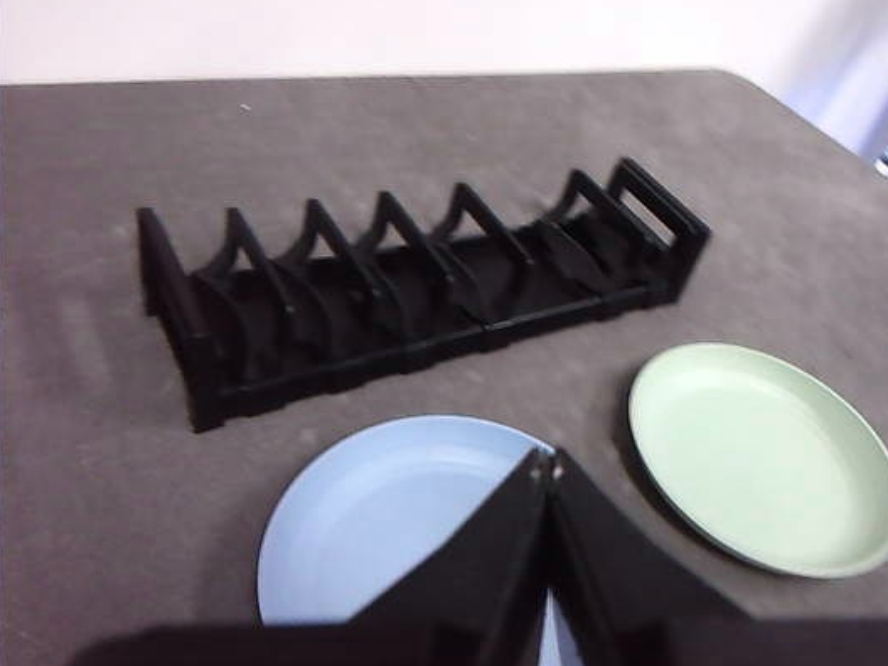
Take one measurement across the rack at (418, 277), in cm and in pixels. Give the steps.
True size ≈ 40.3 cm
Edge pixels: (160, 321), (693, 266)
Size in the image = sqrt((693 - 160)^2 + (321 - 266)^2) = 536 px
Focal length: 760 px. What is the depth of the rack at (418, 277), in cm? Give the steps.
Distance from the camera = focal length * true size / size in the image = 760 * 40.3 / 536 = 57.1 cm
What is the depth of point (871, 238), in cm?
86.7
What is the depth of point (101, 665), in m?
0.054
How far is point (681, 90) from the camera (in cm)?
105.2
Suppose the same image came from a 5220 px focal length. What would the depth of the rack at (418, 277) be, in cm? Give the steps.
Distance from the camera = focal length * true size / size in the image = 5220 * 40.3 / 536 = 392.5 cm
